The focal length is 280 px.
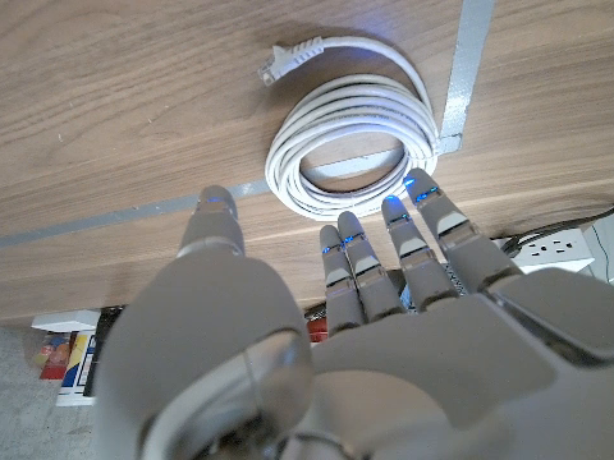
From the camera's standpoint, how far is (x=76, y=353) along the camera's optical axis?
927mm

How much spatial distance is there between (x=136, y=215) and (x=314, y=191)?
21.6cm

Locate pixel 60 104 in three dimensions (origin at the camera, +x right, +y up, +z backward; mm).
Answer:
(-182, 85, -220)

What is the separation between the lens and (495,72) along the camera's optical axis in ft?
0.660

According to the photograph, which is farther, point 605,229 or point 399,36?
point 605,229

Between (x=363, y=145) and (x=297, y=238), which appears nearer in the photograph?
(x=363, y=145)

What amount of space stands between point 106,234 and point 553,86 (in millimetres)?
485

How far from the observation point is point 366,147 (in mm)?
258

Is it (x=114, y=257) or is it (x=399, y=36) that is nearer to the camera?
(x=399, y=36)

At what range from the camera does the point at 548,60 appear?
0.638 ft

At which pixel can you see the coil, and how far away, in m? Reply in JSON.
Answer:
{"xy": [352, 143], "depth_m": 0.254}

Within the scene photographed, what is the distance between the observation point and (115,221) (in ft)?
1.154

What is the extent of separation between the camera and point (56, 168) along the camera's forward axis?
275mm

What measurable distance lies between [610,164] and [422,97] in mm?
233

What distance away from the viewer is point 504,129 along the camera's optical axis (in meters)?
0.243

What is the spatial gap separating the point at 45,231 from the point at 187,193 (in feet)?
0.702

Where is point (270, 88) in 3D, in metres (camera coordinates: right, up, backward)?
(-0.026, 0.094, -0.212)

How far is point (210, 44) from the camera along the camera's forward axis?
0.613 feet
